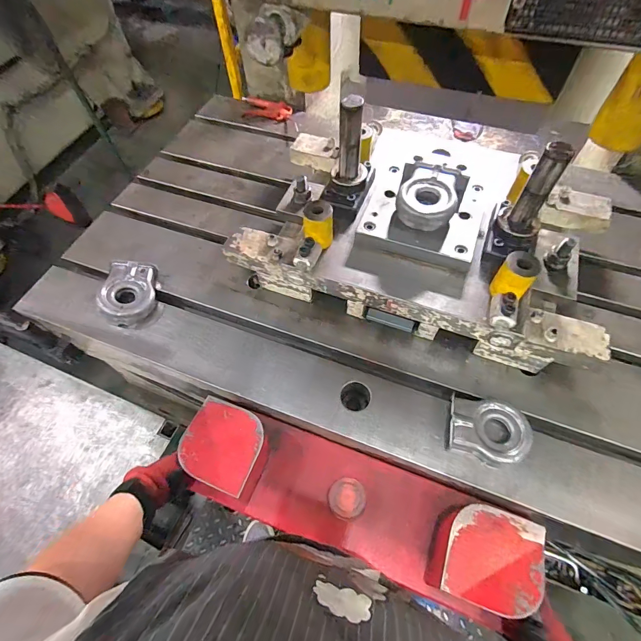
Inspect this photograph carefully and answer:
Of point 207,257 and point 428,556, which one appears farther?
point 207,257

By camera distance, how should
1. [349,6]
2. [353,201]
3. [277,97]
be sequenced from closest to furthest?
1. [349,6]
2. [353,201]
3. [277,97]

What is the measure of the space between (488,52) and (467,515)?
1.831 ft

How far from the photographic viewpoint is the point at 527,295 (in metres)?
0.60

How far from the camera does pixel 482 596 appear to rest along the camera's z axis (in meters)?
0.46

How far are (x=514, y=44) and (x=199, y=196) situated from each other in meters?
0.61

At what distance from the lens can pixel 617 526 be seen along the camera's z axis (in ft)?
1.76

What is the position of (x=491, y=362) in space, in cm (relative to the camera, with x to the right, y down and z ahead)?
(30.2, 7.4, 65.1)

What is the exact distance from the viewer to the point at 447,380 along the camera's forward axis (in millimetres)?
653

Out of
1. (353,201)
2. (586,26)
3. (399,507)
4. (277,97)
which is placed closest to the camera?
(586,26)

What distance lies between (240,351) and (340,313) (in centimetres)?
20.0

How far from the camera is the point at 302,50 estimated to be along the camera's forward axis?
401 mm

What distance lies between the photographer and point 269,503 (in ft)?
1.95

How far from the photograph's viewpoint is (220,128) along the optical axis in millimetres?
1031

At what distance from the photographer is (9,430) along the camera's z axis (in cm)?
99.7

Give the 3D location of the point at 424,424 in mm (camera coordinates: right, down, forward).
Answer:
(168, 168, 598)

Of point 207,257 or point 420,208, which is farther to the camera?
point 207,257

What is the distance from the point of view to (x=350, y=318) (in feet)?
2.31

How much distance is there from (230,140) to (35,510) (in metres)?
1.04

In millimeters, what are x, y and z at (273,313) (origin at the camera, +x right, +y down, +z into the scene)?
(-89, -14, 702)

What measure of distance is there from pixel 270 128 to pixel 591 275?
2.879 feet

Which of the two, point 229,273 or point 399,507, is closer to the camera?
point 399,507

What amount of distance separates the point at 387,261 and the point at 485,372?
0.849ft
